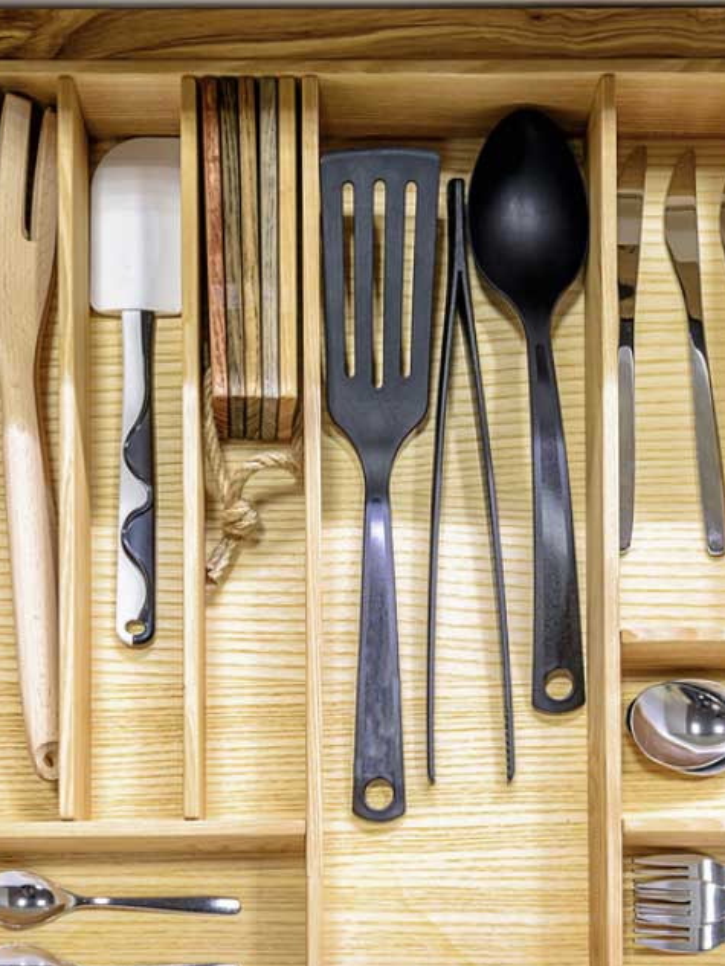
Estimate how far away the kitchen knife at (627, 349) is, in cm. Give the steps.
Opposite edges: (632, 149), (629, 549)
Real span parallel to the image plane ≈ 26.3 cm
Span in the image = √((632 - 629)² + (549 - 149)²) = 400 px
Focal length ≈ 1560 px
Depth = focal length × real span / span in the image = 1560 × 26.3 / 400 = 102.6 cm
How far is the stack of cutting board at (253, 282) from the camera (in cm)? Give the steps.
Opposite edges: (246, 77), (246, 442)
Real span parallel to the image plane ≈ 22.1 cm
Span in the image = 442 - 77 = 365 px
Depth = focal length × real span / span in the image = 1560 × 22.1 / 365 = 94.5 cm
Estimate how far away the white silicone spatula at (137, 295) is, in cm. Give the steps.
Opposite edges: (137, 138), (137, 646)
Real span parallel to the image plane ≈ 32.6 cm
Span in the image = 646 - 138 = 508 px
Depth = focal length × real span / span in the image = 1560 × 32.6 / 508 = 100.1 cm
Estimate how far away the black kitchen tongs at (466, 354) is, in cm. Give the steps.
Opposite edges: (458, 179), (432, 783)
Real span parallel to the image plane ≈ 39.6 cm
Span in the image = √((458 - 432)² + (783 - 179)²) = 605 px
Depth = focal length × real span / span in the image = 1560 × 39.6 / 605 = 102.1 cm
